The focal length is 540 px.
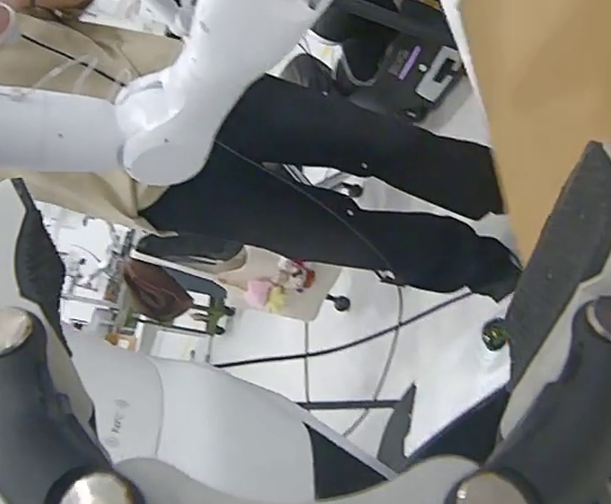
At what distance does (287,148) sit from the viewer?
0.981m

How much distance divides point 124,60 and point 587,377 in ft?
3.139

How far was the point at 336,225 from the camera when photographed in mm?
1002

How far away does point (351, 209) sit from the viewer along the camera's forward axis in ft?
3.382

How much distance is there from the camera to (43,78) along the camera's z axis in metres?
0.846

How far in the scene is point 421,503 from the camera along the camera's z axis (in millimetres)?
71

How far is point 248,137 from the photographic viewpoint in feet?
3.107

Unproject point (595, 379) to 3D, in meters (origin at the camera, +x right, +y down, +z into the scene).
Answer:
(0.037, 0.017, 0.072)

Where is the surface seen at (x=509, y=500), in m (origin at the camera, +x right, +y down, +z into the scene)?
(0.023, 0.028, 0.068)

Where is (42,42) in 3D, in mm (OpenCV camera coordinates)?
(-445, -334, 861)

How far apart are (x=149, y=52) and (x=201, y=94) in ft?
1.322

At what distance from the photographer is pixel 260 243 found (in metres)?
0.999

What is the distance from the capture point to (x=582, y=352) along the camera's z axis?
74mm

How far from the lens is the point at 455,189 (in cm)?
114.2
